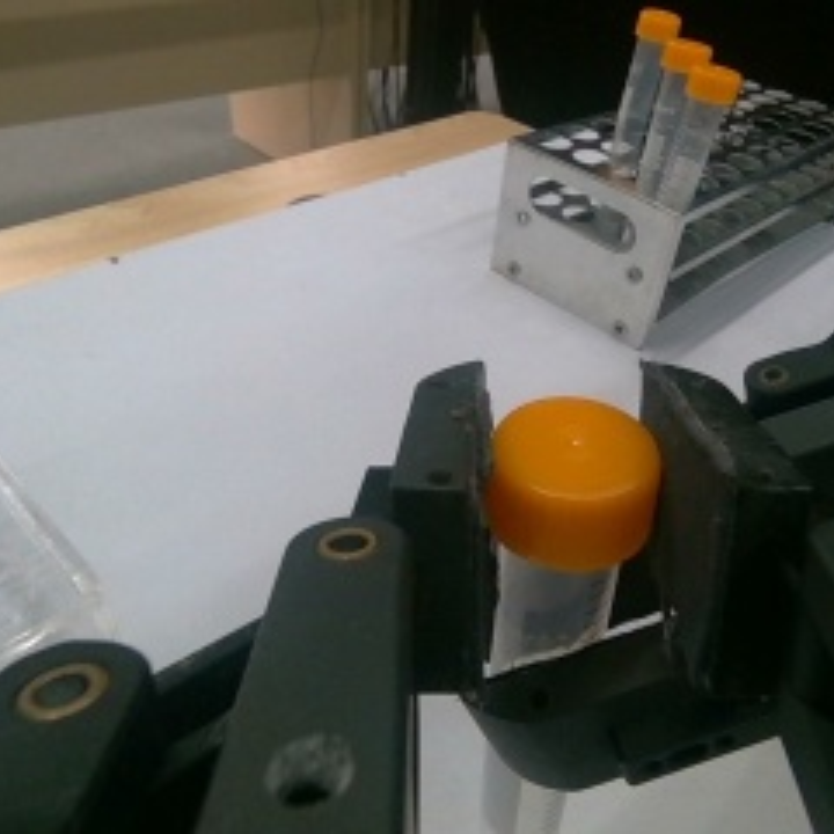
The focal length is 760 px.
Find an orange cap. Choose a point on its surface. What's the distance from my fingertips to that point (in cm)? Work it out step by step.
Where the fingertips would meet: pixel (552, 430), depth ≈ 11.2 cm
Orange cap: pixel (575, 456), depth ≈ 9.6 cm
Forward = object depth − fingertip depth = 9.6 − 11.2 = -1.6 cm
Right of the fingertips ≈ 0.2 cm
Down from the fingertips ≈ 0.3 cm
Straight-line distance = √(forward² + right² + down²) = √((-1.6)² + 0.2² + 0.3²) = 1.6 cm
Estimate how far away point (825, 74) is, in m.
1.031
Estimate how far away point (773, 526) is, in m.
0.075
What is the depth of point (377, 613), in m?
0.062
